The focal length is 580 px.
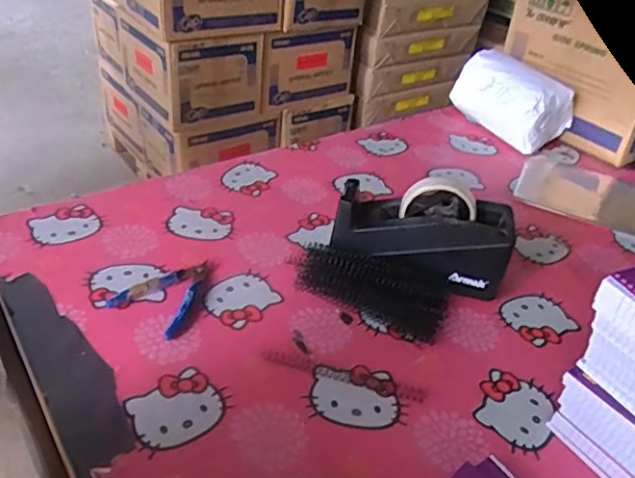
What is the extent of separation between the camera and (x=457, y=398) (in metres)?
0.551

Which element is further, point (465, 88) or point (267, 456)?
point (465, 88)

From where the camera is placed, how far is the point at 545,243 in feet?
2.570

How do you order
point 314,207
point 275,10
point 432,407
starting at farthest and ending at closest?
point 275,10, point 314,207, point 432,407

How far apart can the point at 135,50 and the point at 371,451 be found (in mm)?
1984

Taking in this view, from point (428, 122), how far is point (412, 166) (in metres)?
0.183

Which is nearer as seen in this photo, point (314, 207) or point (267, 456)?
point (267, 456)

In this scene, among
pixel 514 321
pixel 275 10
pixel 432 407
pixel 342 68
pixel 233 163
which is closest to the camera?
pixel 432 407

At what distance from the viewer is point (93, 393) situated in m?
0.514

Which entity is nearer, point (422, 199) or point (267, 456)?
point (267, 456)

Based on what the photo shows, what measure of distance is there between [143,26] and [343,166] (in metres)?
1.637

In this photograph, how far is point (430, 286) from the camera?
665 mm

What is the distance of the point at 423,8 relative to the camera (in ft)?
8.125

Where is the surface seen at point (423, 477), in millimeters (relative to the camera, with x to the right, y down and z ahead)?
(89, 200, 483)

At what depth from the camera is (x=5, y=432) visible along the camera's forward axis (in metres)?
1.451

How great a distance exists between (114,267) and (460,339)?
0.392 m

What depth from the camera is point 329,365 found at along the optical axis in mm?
571

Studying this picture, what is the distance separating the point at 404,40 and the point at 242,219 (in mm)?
2025

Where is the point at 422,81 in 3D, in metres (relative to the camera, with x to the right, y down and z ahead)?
(0.495, -0.740, 2.711)

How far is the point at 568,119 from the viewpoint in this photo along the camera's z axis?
1.017 metres

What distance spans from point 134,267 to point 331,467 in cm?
32.4

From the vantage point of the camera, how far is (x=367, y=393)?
0.544 m

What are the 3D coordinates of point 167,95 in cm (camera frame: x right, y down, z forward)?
(-53.5, -51.1, 206.2)
